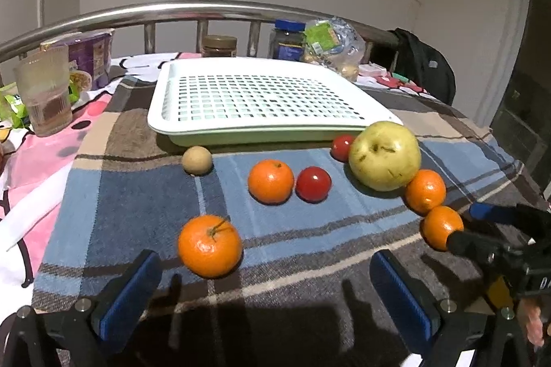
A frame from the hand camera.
[request] In the camera's image, would moving the red tomato @ (x=313, y=182) straight to the left head it toward the mandarin @ (x=209, y=244)?
A) no B) yes
[reply] B
[request] If a torch held at the camera lights two identical objects, which ends up lit more strongly, the mandarin @ (x=209, y=244) or the red tomato @ (x=313, y=182)?
A) the mandarin B) the red tomato
[reply] A
[request] A crop window is centered on the mandarin @ (x=209, y=244). To re-center it on the red tomato @ (x=313, y=182), which way should it slide, left or right?
A) left B) right
[reply] B
[request] Advising a photographer using on-camera flash on two matching objects: which risks being overexposed, the red tomato @ (x=313, y=182) or the mandarin @ (x=209, y=244)?
A) the red tomato B) the mandarin
[reply] B
